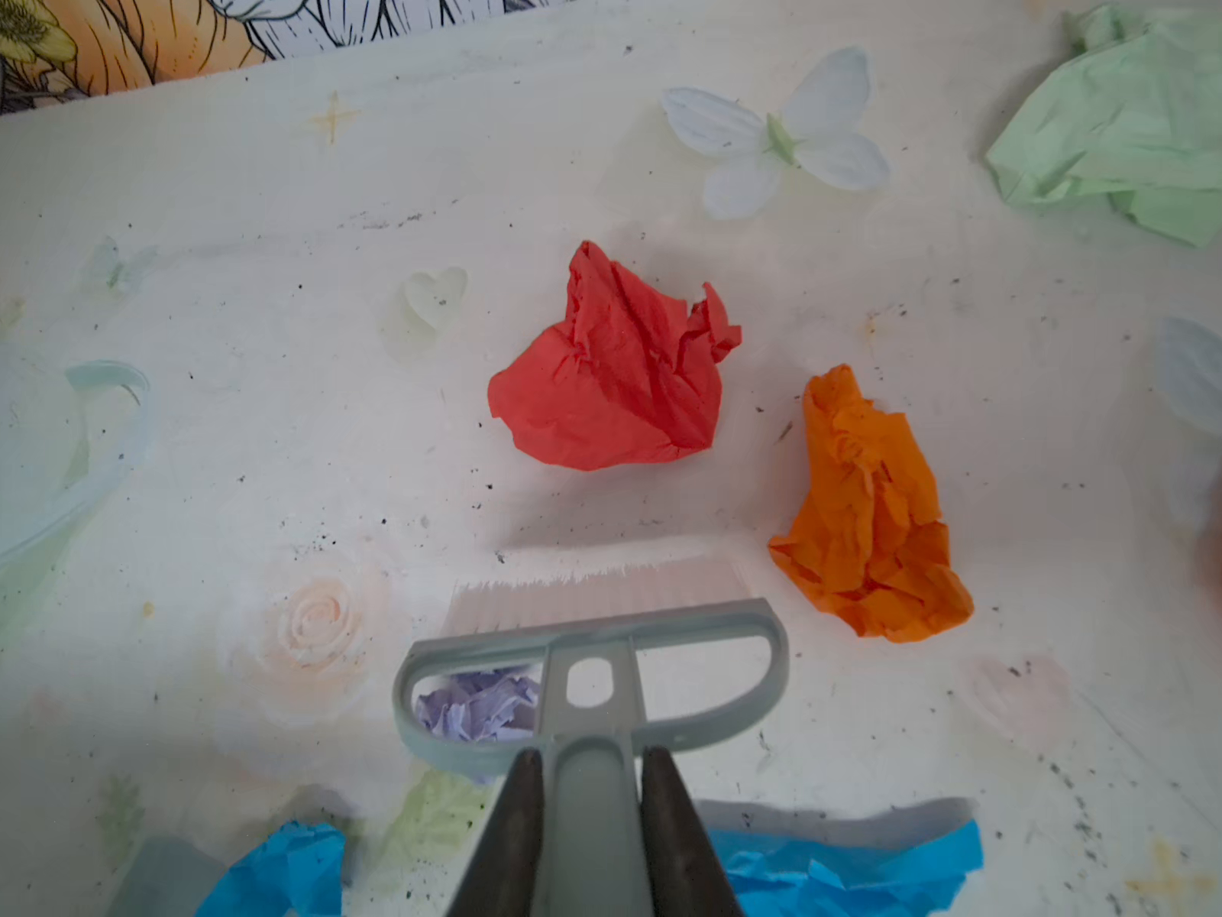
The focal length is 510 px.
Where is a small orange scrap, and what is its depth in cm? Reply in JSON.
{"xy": [864, 552], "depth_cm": 15.5}
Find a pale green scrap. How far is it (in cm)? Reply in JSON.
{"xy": [1159, 122], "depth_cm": 20.9}
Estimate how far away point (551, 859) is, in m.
0.07
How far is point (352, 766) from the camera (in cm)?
21.3
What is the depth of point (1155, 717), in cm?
18.1
